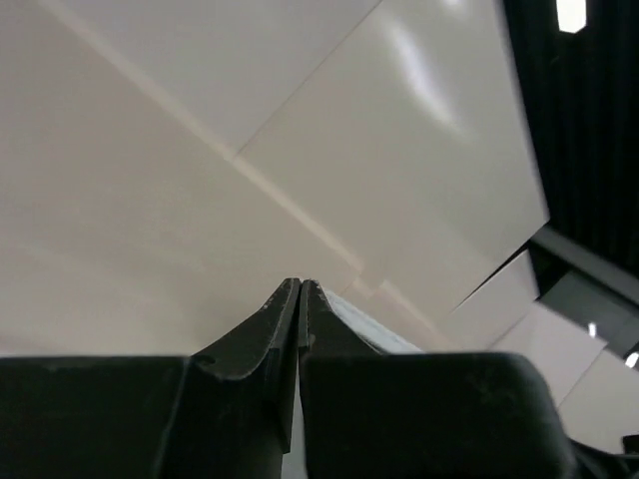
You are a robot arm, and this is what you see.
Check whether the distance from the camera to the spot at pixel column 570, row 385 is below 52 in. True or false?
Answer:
False
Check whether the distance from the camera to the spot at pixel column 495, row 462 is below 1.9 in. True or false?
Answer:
True
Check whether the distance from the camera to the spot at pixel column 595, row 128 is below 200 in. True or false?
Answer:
True
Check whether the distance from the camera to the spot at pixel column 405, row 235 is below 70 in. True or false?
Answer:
True
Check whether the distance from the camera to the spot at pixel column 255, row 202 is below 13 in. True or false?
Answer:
False
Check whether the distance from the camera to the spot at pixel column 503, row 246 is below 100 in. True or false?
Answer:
True
